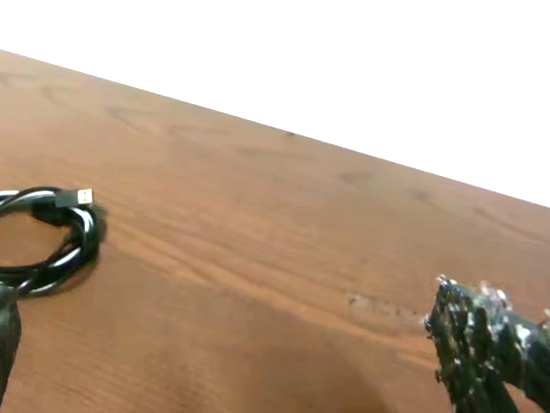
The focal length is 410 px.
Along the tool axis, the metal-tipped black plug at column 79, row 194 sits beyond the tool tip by 25 centimetres.
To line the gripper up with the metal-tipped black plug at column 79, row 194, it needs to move 12 centimetres to the left.
